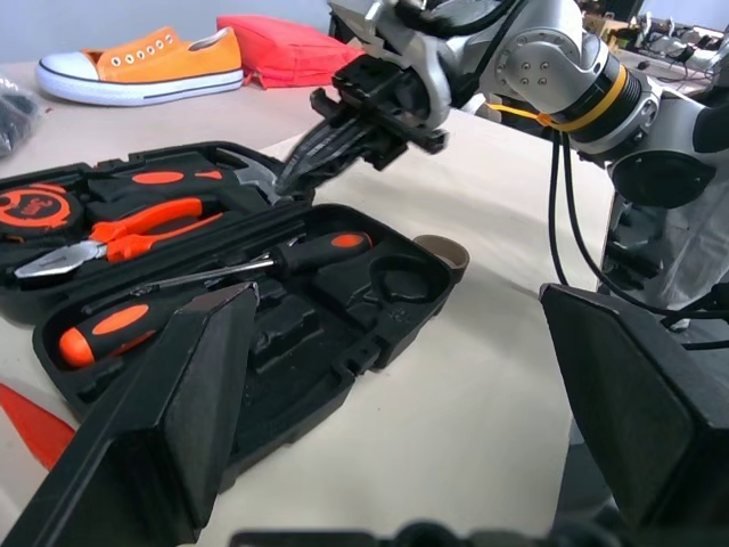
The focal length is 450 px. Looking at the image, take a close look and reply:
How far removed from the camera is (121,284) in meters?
0.250

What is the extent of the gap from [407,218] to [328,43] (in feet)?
1.442

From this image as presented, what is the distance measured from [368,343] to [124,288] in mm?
142

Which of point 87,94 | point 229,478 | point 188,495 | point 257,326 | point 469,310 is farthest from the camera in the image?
point 87,94

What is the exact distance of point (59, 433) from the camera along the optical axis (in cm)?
19.5

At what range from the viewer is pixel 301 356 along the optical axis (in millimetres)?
256

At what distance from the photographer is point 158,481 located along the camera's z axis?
0.202ft

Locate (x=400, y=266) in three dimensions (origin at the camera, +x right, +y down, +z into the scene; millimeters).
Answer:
(29, -7, 345)

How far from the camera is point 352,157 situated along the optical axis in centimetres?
29.5

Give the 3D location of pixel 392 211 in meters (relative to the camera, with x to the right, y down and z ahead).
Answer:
(0.028, -0.061, 0.423)

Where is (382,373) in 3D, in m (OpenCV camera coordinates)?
(0.011, 0.058, 0.265)

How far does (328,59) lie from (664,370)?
0.739 metres

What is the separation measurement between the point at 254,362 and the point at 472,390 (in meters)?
0.130

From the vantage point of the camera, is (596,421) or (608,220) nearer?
(596,421)

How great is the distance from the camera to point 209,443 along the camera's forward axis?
0.072m

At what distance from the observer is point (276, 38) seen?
66.0cm

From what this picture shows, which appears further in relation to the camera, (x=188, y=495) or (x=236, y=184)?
(x=236, y=184)

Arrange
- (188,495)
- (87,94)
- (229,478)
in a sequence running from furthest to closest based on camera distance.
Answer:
(87,94) > (229,478) > (188,495)

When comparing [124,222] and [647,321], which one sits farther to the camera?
[124,222]

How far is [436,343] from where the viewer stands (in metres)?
0.298

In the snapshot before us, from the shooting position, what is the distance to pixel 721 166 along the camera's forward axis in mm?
301

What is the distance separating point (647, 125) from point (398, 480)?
0.943ft

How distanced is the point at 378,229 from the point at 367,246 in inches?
0.83
